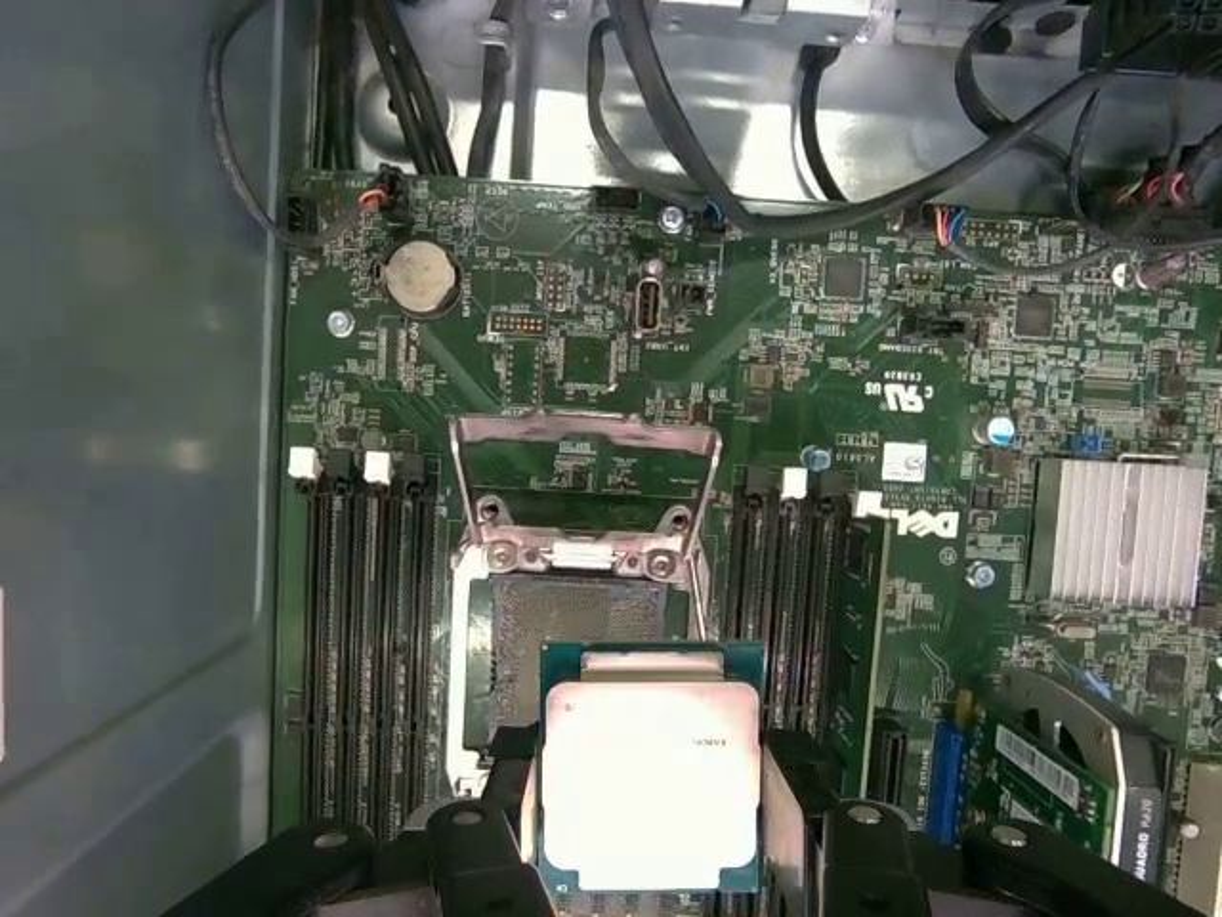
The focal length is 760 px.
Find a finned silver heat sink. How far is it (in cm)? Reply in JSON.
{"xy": [1117, 532], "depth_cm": 21.7}
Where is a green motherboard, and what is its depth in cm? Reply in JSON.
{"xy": [573, 325], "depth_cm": 22.3}
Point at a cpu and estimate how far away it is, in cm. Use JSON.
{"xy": [650, 788], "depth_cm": 14.3}
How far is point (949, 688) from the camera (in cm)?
23.2
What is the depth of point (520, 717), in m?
0.23
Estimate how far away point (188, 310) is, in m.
0.17
